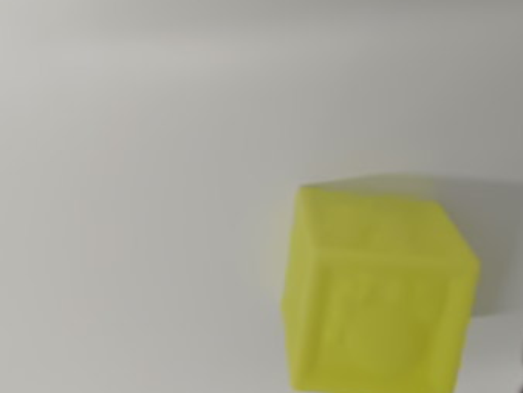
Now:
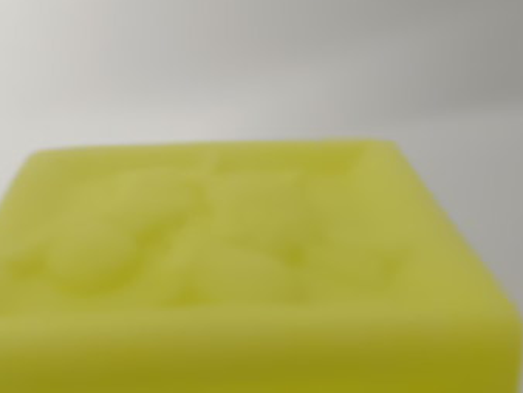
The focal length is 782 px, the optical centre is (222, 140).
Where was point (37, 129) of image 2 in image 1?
[201, 262]
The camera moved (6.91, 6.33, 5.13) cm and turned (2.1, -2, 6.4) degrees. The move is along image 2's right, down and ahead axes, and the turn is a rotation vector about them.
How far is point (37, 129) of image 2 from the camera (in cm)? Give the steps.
Same point in image 1: (201, 262)
Lens distortion: small
With the camera's turn undone = (201, 262) rotated by (-2.1, 2, -6.4) degrees = (244, 292)
Shift in x = 244 - 37 = 207 px
Pixels from centre = 244 - 222 = 22 px
Depth = (focal length * move right - pixels from centre * move ahead) / shift = (782 * 6.91 - 22 * 5.13) / 207 = (5403.62 - 112.86) / 207 = 5290.76 / 207 = 25.6 cm
